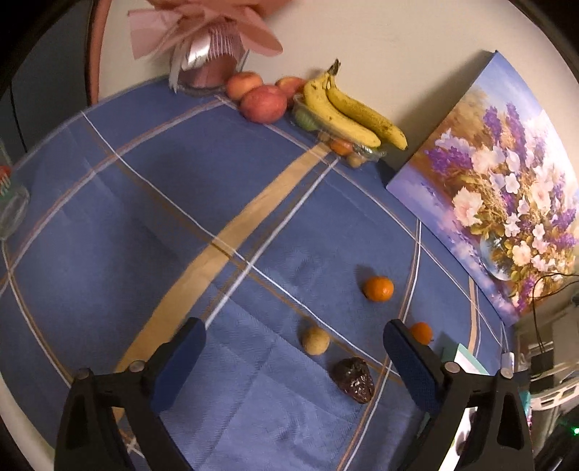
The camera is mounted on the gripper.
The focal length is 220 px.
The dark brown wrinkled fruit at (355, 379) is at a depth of 17.3 centimetres.
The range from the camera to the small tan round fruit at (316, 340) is 18.6 centimetres.
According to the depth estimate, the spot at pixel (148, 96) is 26.8 centimetres from the camera.
